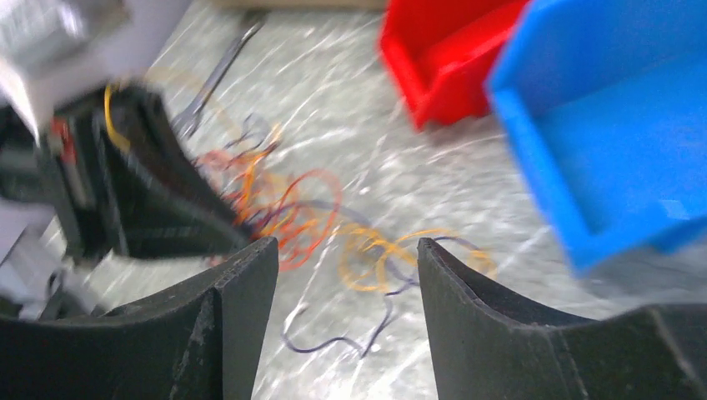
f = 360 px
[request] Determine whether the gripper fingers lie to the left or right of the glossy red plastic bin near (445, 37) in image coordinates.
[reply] Left
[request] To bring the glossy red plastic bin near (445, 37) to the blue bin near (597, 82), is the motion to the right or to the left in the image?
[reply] Right
